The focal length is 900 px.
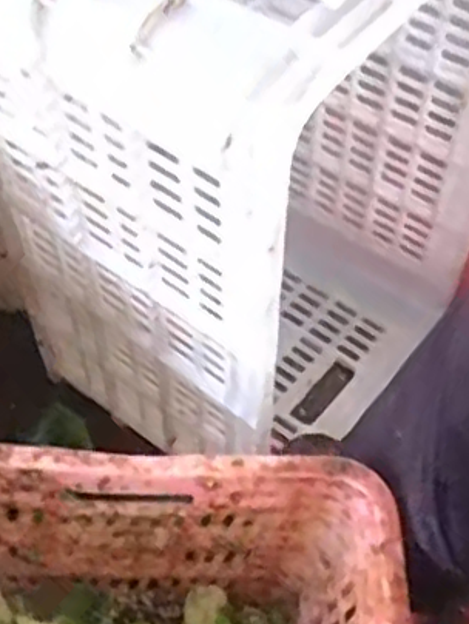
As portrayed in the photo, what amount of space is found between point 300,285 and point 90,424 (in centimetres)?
30.6

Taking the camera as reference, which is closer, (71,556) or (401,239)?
(71,556)

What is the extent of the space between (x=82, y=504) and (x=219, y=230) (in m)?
0.208

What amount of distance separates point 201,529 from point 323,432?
29.4 cm

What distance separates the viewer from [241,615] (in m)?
0.764

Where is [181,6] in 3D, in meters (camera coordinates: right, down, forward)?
(-0.029, -0.167, 0.509)

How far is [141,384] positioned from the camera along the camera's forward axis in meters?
0.792

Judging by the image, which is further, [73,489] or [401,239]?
[401,239]

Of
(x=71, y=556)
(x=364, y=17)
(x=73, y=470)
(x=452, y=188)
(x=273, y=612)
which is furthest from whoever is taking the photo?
(x=452, y=188)

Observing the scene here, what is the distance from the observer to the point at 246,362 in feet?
2.085

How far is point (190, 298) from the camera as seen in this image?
2.077 feet

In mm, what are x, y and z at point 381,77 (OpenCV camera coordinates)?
(134, -212, 842)

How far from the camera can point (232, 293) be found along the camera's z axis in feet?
1.943

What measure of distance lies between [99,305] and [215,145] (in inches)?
10.77

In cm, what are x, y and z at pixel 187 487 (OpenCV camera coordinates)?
(-3.1, 11.6, 58.8)

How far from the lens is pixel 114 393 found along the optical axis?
0.844 meters

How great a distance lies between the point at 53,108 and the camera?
1.966ft

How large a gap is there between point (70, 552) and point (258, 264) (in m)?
0.270

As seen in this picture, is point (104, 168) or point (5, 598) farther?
point (5, 598)

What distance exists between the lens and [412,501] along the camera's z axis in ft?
1.919

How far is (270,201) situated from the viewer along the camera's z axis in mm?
502

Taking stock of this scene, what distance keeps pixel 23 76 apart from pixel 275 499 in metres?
0.332

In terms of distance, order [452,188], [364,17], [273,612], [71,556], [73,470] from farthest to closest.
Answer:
[452,188]
[273,612]
[71,556]
[73,470]
[364,17]
